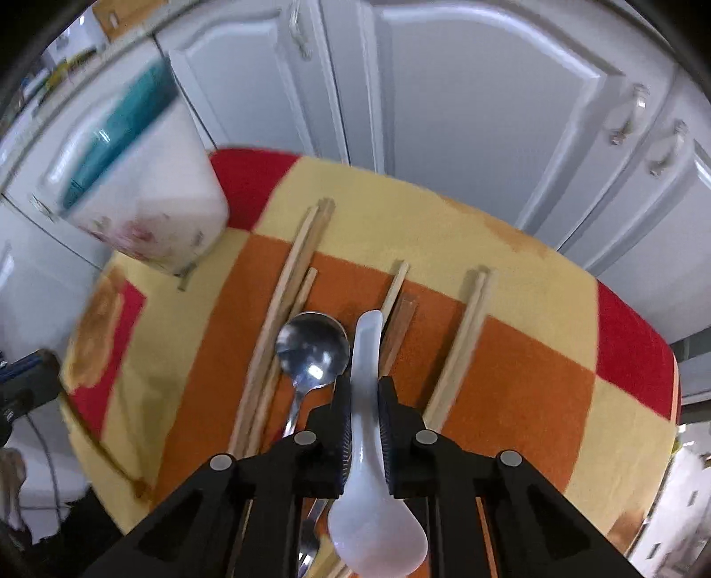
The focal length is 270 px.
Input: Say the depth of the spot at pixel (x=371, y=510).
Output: Looks like 9.8 cm.
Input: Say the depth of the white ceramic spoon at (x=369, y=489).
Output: Looks like 10.2 cm.
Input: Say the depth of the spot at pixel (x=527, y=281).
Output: Looks like 15.3 cm.
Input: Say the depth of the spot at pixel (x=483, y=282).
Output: Looks like 15.6 cm.
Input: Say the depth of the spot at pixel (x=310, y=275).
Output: Looks like 16.7 cm.
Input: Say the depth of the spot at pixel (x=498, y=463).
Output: Looks like 6.4 cm.
